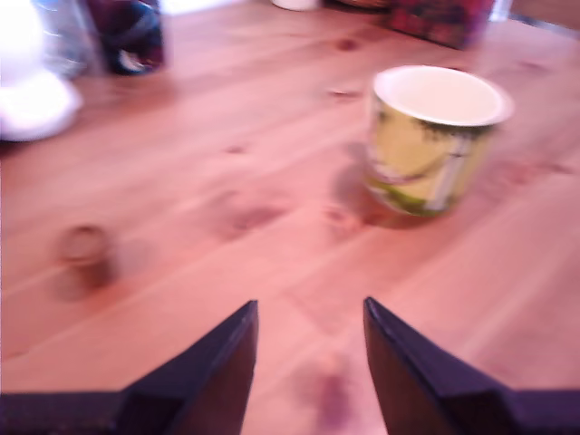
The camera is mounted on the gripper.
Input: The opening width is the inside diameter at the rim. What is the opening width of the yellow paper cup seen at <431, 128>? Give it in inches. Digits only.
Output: 3.1
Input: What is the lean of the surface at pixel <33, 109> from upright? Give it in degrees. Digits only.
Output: 26
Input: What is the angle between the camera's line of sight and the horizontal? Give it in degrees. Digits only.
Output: 44
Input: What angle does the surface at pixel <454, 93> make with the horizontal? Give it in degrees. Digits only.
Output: 71
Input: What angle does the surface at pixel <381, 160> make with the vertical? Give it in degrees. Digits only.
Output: 5
